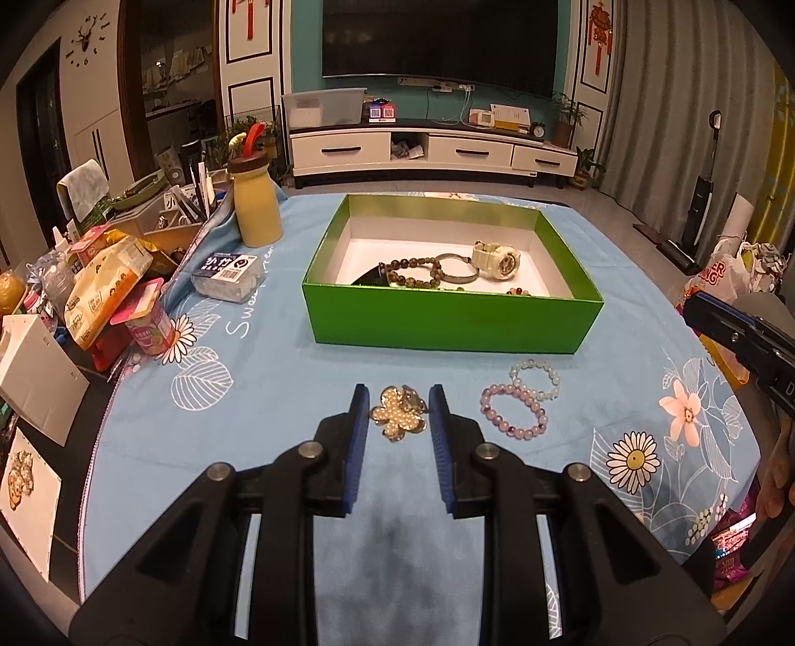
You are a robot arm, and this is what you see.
farther from camera: the green box or the cream watch?
The cream watch.
How far into the scene is the blue floral cloth, counting from the camera?
25.2 centimeters.
gripper aperture needed for the gold pearl flower brooch at 401,409?
1.9 centimeters.
How wide do my fingers need to spread to hold the cream watch?
4.2 centimeters.
Give me the depth of the gold pearl flower brooch at 401,409.
11.6 centimeters.
Can you estimate how far the green box at 349,315 is from the gold pearl flower brooch at 401,409?
15.8 centimeters.
